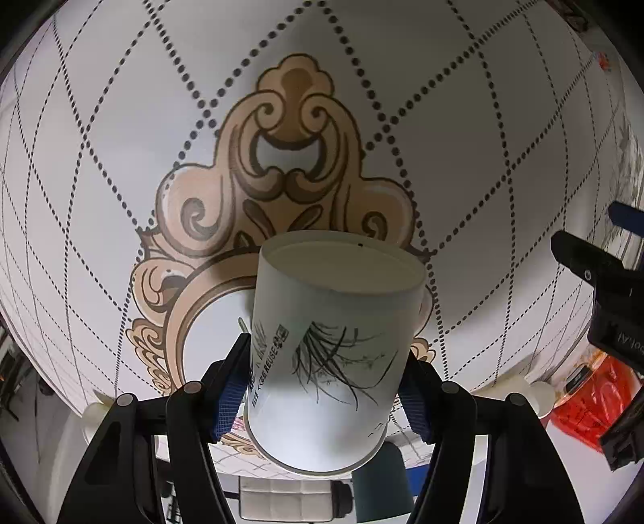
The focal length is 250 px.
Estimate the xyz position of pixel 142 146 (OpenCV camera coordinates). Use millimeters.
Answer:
(-85, -61, 84)

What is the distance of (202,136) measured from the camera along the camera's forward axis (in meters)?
0.09

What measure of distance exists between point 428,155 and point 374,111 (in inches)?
1.29

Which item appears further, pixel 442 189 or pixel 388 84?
pixel 442 189

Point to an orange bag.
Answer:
(592,398)

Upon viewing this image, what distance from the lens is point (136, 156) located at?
86 millimetres

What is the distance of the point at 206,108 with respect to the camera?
80 millimetres

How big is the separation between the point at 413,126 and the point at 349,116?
30mm

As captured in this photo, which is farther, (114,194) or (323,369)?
(114,194)

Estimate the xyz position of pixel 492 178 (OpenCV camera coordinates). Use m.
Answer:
(0.093, -0.052, 0.103)

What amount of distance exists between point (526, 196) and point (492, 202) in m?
0.03

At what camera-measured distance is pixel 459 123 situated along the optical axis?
0.09 meters

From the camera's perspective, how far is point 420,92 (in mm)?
81

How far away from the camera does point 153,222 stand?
0.344ft

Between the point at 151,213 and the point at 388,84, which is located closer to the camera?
the point at 388,84

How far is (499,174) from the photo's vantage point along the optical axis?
0.10 m

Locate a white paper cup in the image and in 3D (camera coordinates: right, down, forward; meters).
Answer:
(326,355), at (0.002, 0.023, 0.068)

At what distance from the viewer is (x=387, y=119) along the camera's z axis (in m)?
0.09

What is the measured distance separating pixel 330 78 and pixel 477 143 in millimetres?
78
